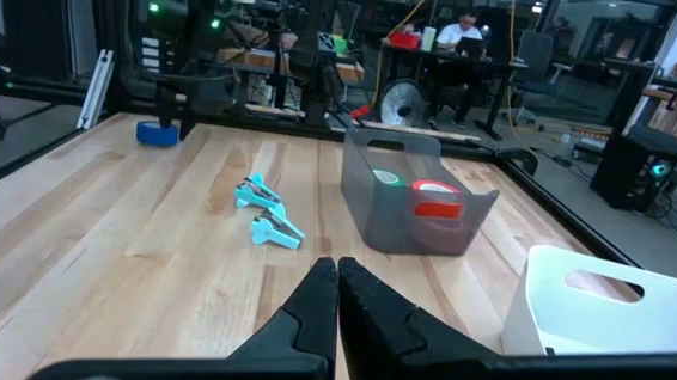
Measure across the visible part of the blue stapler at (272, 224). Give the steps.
Actual span ≈ 4.6 cm
Edge pixels: (253, 222), (297, 228)
Span in the image = √((297 - 253)² + (228 - 222)²) = 44 px
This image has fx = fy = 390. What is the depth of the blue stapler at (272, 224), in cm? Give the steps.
Depth = focal length · actual span / span in the image = 390 · 4.6 / 44 = 40.8 cm
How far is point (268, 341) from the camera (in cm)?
6.3
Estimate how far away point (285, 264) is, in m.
0.379
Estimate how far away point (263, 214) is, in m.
0.437
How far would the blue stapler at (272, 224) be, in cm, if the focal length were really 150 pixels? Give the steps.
Depth = focal length · actual span / span in the image = 150 · 4.6 / 44 = 15.7 cm
